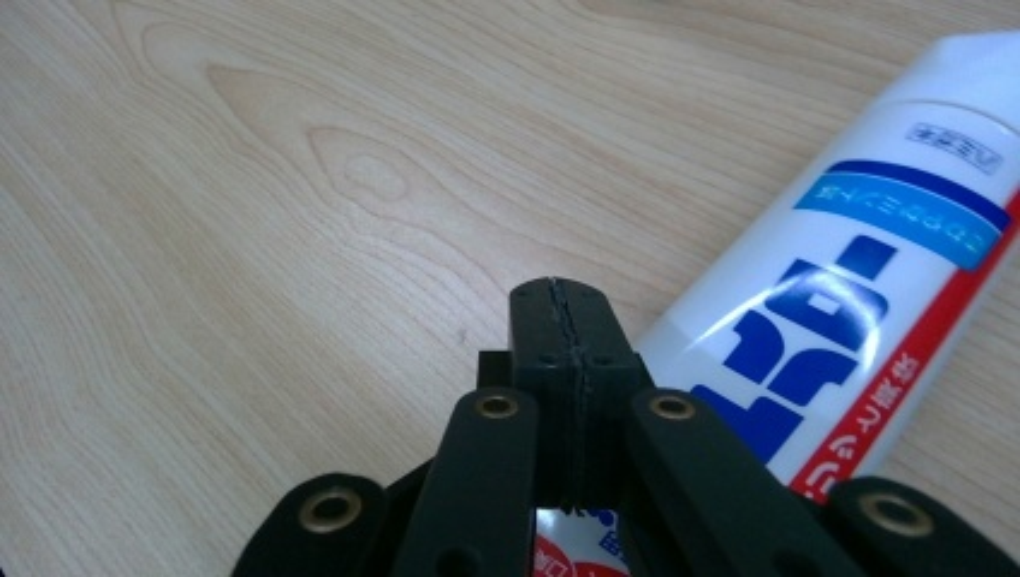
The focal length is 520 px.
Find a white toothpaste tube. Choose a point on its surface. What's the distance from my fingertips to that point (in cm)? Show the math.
Where the fingertips would meet: at (550, 318), depth ≈ 11.2 cm
White toothpaste tube: at (804, 337), depth ≈ 9.2 cm
Ahead = object depth - fingertip depth = 9.2 - 11.2 = -2.0 cm
Right of the fingertips ≈ 4.4 cm
Down from the fingertips ≈ 0.2 cm
Distance = √(ahead² + right² + down²) = √((-2.0)² + 4.4² + 0.2²) = 4.8 cm
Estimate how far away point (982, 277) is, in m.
0.09
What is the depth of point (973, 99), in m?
0.10
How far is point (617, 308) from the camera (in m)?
0.13
